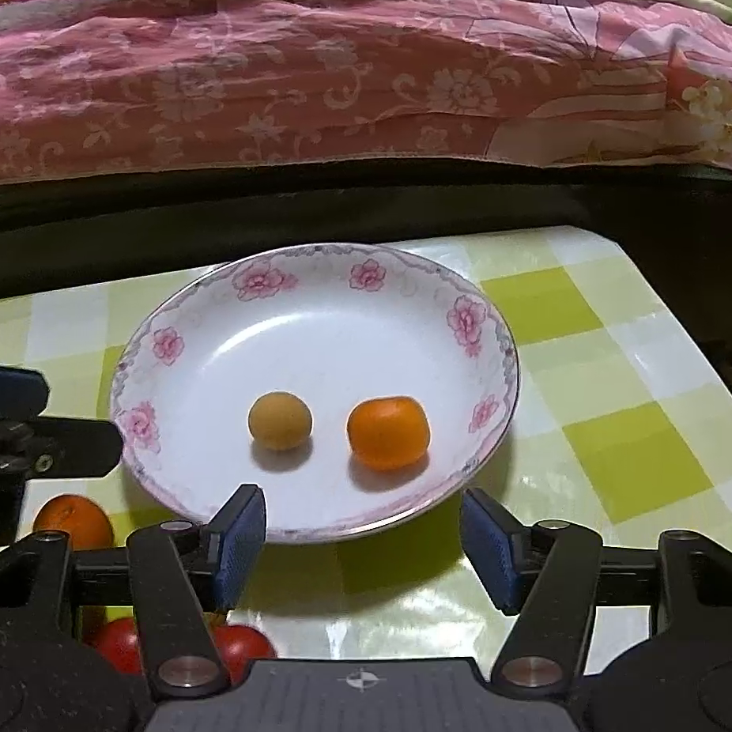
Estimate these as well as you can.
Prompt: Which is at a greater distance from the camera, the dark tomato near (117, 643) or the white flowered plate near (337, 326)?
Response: The white flowered plate is further away.

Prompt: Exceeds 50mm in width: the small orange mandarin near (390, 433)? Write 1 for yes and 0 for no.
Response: 0

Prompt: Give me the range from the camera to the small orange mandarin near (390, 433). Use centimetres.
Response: 23.0cm.

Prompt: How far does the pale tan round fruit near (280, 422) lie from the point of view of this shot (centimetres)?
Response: I'd estimate 24.2cm.

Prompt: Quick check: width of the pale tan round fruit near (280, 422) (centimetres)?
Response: 2.7cm or so.

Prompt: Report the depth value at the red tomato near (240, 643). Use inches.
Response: Its depth is about 6.8in.

